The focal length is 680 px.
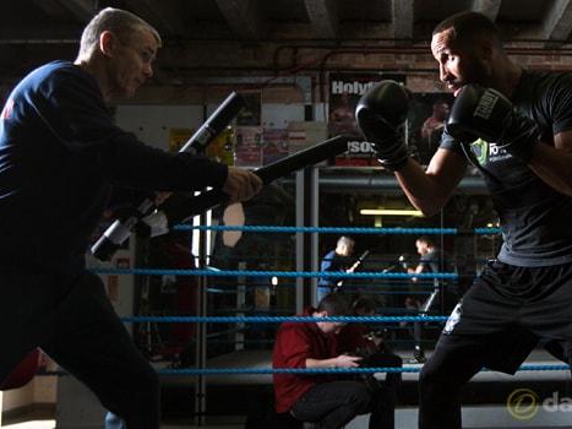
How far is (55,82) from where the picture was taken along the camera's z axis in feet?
4.84

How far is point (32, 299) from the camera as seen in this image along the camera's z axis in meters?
1.47

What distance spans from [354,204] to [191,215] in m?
5.37

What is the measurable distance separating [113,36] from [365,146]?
13.3 feet

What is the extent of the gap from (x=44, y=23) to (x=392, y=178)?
10.9 feet

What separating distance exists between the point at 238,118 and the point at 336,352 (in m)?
2.74

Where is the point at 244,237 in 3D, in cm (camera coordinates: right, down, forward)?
(-40, 22, 647)

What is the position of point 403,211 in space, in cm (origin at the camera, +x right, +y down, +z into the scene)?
(130, -3, 745)

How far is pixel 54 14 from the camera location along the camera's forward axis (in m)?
5.60

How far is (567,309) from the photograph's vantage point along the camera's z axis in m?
1.59

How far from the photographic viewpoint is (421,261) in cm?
540

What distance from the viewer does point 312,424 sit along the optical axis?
129 inches

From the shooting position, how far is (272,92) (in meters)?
5.84

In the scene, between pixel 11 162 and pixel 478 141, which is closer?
pixel 11 162

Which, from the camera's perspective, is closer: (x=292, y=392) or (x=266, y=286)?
(x=292, y=392)

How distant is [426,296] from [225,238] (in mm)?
2446

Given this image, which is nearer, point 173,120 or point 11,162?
point 11,162

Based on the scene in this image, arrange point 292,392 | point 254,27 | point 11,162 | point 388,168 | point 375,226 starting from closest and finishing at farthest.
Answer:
point 11,162 → point 388,168 → point 292,392 → point 254,27 → point 375,226

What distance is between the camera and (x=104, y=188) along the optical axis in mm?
1607

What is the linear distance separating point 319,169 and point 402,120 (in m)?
3.93

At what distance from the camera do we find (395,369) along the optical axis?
293cm

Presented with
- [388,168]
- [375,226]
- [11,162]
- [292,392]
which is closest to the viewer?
[11,162]

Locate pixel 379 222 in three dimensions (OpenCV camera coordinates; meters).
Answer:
(1.06, 0.09, 7.69)
